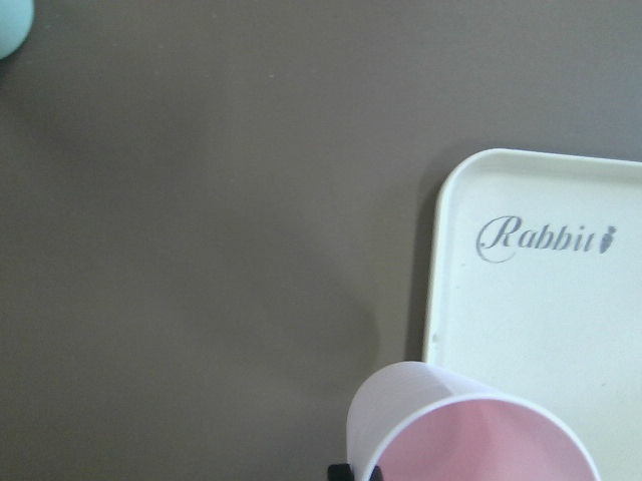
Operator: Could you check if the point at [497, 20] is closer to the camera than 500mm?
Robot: Yes.
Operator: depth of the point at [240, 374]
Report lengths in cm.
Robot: ~25.1cm.
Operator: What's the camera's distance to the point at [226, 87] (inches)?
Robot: ~9.8in.
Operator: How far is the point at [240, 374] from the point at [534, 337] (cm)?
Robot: ~17.0cm.
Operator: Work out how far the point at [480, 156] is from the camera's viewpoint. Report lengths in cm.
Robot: ~26.1cm.
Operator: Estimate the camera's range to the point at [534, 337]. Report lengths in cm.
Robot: ~27.3cm.
